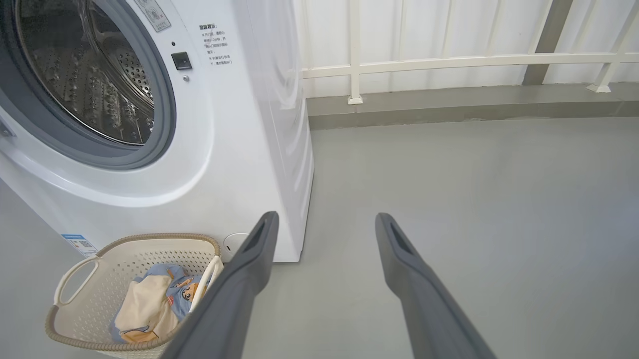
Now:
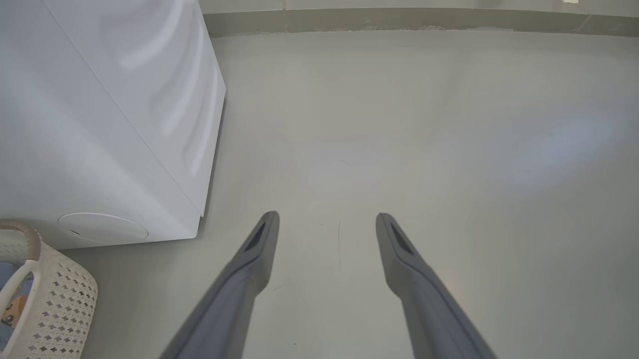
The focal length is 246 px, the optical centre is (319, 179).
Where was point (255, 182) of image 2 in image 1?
[337, 230]
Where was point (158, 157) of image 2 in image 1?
[292, 202]
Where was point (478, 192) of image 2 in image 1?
[522, 247]
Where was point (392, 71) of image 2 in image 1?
[441, 153]
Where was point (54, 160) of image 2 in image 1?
[252, 196]
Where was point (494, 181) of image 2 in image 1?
[537, 239]
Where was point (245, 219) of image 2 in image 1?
[331, 255]
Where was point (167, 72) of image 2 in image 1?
[297, 155]
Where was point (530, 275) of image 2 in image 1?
[574, 316]
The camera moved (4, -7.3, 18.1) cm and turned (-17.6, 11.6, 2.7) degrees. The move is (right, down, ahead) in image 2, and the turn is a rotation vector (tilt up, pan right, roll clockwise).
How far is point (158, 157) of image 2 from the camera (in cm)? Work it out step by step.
Same point in image 1: (292, 202)
Lens distortion: small
Without the rotation = (292, 202) rotated by (17.6, -11.6, -2.7) degrees = (238, 127)
Parallax in x = 238 - 158 = 80 px
Pixels from centre = 238 - 319 = -81 px
Depth = (focal length * move right - pixels from centre * move ahead) / parallax = (246 * 4 - (-81) * 18.1) / 80 = (984 - (-1466.1)) / 80 = 2450.1 / 80 = 30.6 cm
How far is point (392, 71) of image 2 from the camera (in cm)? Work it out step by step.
Same point in image 1: (441, 153)
Lens distortion: small
Without the rotation = (441, 153) rotated by (17.6, -11.6, -2.7) degrees = (388, 72)
Parallax in x = 388 - 392 = -4 px, too small to triangulate
Depth ~ 70.0 cm
